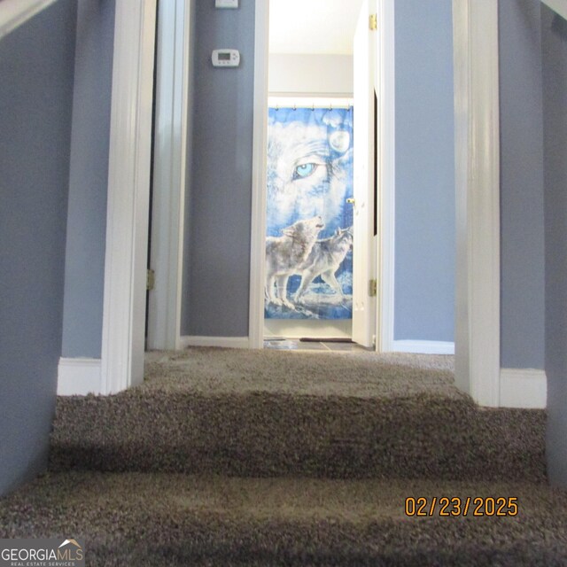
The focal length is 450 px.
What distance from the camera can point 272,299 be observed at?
3959 millimetres

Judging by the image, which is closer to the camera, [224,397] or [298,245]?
[224,397]

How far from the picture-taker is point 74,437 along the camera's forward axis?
1013mm

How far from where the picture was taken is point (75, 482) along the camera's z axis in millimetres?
934

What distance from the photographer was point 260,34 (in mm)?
2311

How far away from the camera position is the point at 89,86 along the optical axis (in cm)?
111

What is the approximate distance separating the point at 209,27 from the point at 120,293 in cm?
181

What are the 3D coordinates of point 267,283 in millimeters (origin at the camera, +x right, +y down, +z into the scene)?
(-135, -4, 3951)

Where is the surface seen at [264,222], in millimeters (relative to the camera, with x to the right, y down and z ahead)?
(-96, -306, 2293)

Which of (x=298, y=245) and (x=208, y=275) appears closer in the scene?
(x=208, y=275)

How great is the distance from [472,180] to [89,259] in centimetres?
94

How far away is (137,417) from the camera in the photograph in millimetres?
1017

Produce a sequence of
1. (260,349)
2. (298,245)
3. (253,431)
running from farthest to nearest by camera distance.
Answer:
(298,245) > (260,349) > (253,431)

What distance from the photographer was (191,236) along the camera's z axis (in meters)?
2.26

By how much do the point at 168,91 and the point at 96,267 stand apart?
1.20 meters

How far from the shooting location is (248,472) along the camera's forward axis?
3.28 ft

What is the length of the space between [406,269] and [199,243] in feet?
3.46

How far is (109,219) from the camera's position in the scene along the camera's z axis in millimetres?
1077

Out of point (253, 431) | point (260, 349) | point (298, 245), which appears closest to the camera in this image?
point (253, 431)

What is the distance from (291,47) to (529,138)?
3494 millimetres

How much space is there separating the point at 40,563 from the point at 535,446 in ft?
3.24

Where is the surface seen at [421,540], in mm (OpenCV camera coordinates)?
(231, 431, 760)
